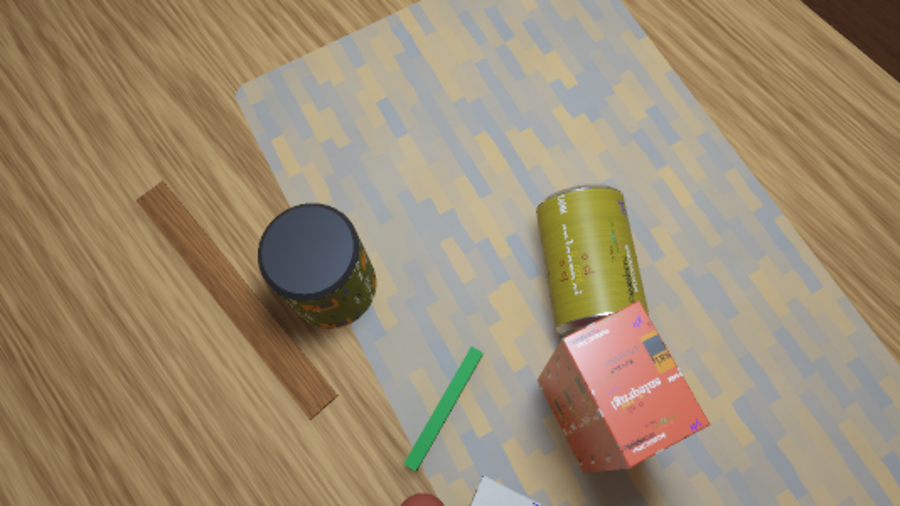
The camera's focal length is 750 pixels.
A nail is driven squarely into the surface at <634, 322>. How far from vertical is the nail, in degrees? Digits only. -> 0
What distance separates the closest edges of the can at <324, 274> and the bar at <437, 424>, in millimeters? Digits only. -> 92
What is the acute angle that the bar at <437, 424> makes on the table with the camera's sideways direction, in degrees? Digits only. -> 59
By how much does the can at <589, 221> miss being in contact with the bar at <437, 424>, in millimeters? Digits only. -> 63
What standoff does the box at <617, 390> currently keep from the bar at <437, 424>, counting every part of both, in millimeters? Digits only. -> 49
